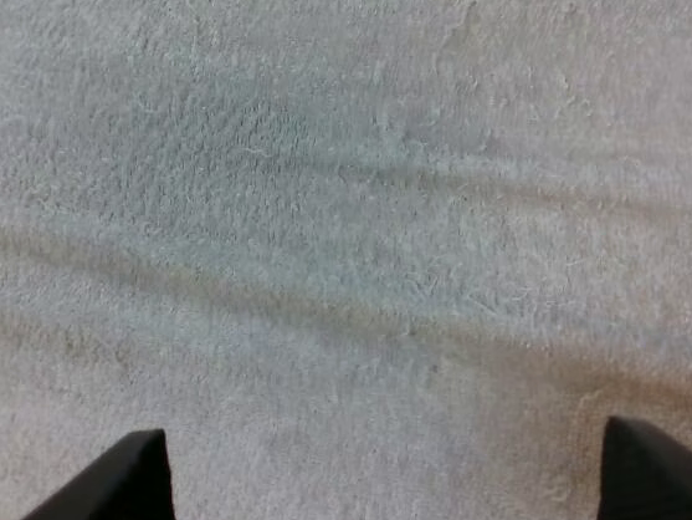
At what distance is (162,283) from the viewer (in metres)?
0.393

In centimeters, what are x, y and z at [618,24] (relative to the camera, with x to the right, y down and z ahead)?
(11.7, -10.2, 33.1)

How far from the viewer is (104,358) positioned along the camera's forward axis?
39.7 centimetres

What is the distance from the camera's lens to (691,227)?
311 mm

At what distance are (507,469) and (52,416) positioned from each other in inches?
9.35

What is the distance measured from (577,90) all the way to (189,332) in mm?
217

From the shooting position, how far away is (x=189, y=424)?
14.75 inches

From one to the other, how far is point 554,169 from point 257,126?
149 mm

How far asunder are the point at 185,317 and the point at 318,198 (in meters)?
0.092

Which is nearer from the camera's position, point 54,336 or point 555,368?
point 555,368

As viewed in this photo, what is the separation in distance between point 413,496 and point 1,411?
23.2cm

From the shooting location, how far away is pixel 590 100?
0.331 metres

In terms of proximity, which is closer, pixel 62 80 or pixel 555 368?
pixel 555 368

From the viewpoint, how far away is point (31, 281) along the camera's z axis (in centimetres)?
42.1

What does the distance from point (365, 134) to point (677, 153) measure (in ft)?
0.449

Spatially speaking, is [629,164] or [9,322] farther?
[9,322]

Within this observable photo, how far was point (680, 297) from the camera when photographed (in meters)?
0.308

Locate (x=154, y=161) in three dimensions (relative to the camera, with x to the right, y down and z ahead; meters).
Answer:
(-0.103, -0.053, 0.406)

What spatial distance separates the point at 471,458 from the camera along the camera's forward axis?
0.327 meters

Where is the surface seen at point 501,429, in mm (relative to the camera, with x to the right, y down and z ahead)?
(66, 73, 325)

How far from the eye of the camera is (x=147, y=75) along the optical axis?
416 millimetres
